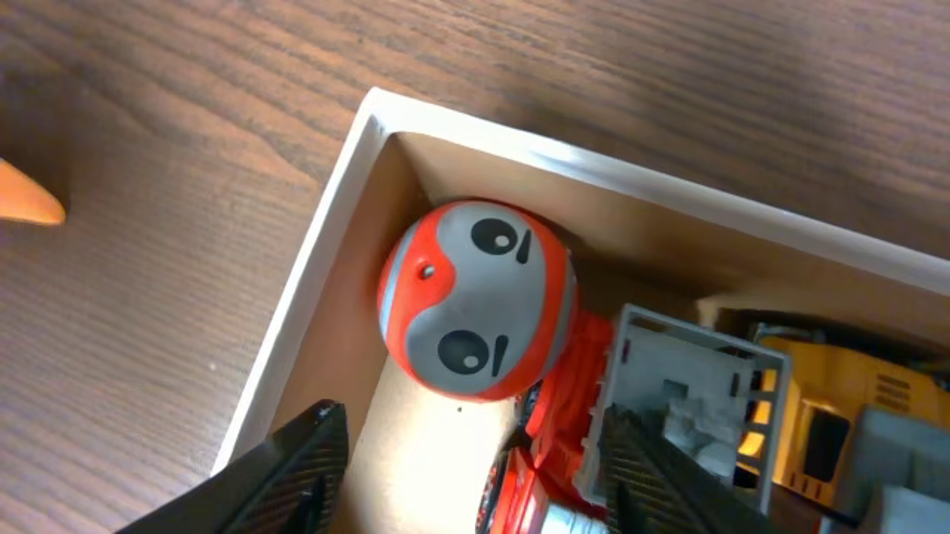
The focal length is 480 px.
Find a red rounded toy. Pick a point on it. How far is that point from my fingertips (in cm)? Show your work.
Where the fingertips would meet: pixel (469, 441), depth ≈ 9.5 cm
Red rounded toy: pixel (477, 297), depth ≈ 11.6 cm
Ahead = object depth - fingertip depth = 11.6 - 9.5 = 2.1 cm
Right of the fingertips ≈ 0.2 cm
Down from the fingertips ≈ -2.7 cm
Total distance = sqrt(ahead^2 + right^2 + down^2) = sqrt(2.1^2 + 0.2^2 + (-2.7)^2) = 3.4 cm
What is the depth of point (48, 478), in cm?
19.3
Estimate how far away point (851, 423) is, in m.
0.118
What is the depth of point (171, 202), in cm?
20.6
